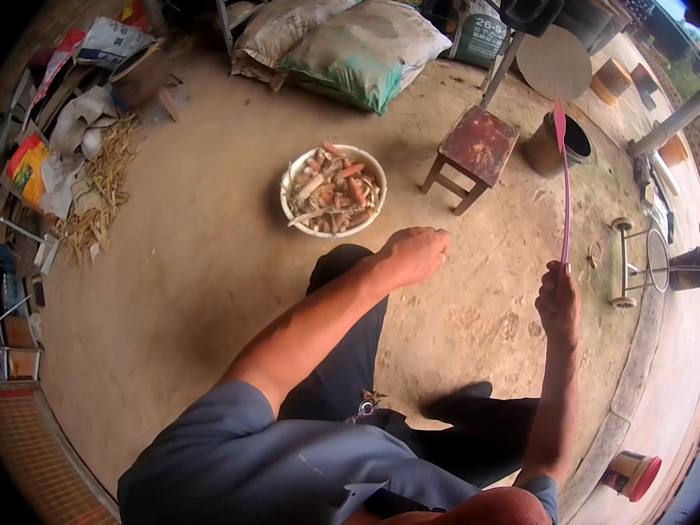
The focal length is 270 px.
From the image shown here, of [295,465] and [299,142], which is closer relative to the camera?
[295,465]

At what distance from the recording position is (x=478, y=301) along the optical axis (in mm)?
896

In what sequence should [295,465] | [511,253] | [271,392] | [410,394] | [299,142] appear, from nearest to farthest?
[295,465], [271,392], [410,394], [511,253], [299,142]

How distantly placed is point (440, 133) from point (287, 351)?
1078 millimetres

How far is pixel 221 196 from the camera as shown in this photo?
97.3cm

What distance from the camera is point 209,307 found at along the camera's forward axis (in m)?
0.89

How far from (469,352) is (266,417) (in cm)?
80.6

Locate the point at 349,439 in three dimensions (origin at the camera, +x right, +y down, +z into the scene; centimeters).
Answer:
(-0.3, 23.3, 30.0)

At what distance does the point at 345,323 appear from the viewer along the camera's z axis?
0.35m

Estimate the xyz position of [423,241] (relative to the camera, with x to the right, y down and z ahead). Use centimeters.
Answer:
(10.6, -3.1, 37.7)

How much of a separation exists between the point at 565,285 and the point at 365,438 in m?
0.41

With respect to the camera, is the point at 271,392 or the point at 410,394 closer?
the point at 271,392

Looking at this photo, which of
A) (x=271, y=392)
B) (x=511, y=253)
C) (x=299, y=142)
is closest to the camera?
(x=271, y=392)

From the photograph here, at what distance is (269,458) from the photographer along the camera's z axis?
19.4 centimetres

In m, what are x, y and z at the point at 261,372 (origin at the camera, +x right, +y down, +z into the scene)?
(-0.115, 0.140, 0.311)

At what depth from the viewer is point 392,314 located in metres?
0.89

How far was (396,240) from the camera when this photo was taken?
40.2 centimetres

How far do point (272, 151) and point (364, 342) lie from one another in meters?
0.91

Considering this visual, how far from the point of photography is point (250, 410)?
0.25 m

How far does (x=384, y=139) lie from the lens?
1024mm

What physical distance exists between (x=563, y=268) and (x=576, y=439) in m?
1.24

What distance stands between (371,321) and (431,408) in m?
0.58
